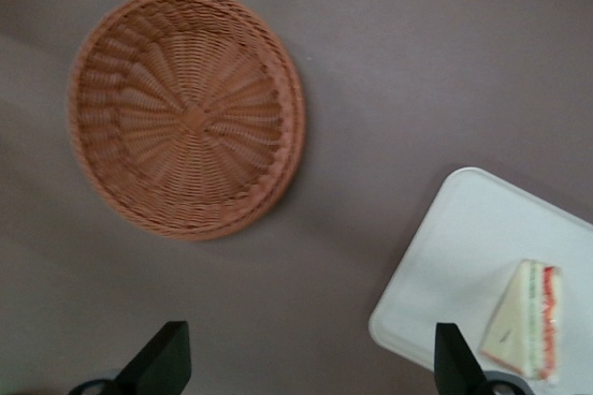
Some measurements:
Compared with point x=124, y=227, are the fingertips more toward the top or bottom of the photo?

The fingertips are closer to the bottom edge than point x=124, y=227.

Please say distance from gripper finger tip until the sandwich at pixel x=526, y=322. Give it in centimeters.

My estimate: 43.1 centimeters.

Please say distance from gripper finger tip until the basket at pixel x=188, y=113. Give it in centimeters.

My estimate: 43.9 centimeters.

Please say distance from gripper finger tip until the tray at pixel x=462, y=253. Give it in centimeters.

My estimate: 40.9 centimeters.

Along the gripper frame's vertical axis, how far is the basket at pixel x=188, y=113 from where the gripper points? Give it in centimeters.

Move 9.2 centimeters up.

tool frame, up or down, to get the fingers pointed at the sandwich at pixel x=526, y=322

Go down.

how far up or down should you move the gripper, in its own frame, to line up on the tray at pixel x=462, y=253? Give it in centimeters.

Shift 8.7 centimeters down.

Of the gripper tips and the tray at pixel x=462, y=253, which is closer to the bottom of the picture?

The gripper tips are nearer the bottom of the picture than the tray at pixel x=462, y=253.

